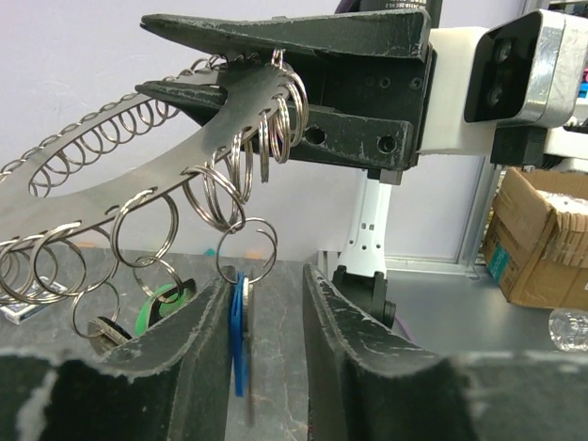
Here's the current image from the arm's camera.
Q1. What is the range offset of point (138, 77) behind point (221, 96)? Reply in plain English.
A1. Point (138, 77) sits deeper in the scene than point (221, 96), by 54.6 cm.

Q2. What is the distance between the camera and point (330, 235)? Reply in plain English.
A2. The distance between the camera and point (330, 235) comes out to 83.9 cm.

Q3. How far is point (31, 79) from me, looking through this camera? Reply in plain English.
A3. The camera depth at point (31, 79) is 72.9 cm.

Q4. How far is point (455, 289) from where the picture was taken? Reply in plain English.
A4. From where the picture was taken, point (455, 289) is about 76.1 cm away.

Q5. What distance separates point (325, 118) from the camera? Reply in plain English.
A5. The camera sees point (325, 118) at a depth of 18.9 cm.

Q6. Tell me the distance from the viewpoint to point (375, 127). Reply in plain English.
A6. Point (375, 127) lies at roughly 18.8 cm from the camera.

